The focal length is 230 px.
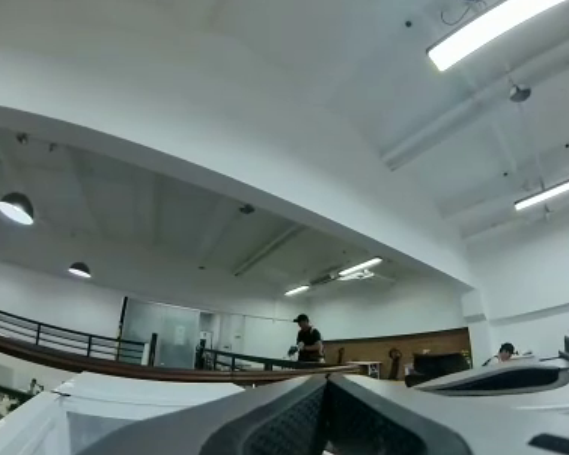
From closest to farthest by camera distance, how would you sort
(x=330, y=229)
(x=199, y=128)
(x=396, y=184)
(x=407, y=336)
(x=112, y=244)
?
(x=199, y=128)
(x=330, y=229)
(x=396, y=184)
(x=407, y=336)
(x=112, y=244)

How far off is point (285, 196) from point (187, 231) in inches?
156.22

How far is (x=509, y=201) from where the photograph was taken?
105.57 inches

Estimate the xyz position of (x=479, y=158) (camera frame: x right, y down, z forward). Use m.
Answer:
(2.668, -1.075, 2.491)

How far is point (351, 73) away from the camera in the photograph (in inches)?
83.84

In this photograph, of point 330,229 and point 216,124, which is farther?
point 330,229

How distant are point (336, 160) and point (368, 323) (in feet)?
15.016

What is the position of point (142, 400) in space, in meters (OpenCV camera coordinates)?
(-0.287, 0.314, 0.334)

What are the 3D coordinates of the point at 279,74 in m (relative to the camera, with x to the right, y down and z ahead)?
(-0.096, -1.633, 2.269)

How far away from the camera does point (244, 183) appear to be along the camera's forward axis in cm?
154.8

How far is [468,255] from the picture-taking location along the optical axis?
362.0 centimetres

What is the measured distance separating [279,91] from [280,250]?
3660 millimetres

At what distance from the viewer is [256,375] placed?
1085mm

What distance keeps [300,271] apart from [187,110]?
5.240 m

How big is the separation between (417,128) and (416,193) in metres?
0.972

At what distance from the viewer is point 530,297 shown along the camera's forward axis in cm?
247.4

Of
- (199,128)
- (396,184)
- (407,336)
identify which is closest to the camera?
(199,128)

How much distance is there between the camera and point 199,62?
180.5 cm

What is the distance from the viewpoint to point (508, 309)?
2.744 metres

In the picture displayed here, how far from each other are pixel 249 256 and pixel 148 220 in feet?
8.274

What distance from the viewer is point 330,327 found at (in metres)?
6.027

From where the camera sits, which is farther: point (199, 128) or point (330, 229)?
point (330, 229)

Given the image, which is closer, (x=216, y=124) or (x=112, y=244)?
(x=216, y=124)
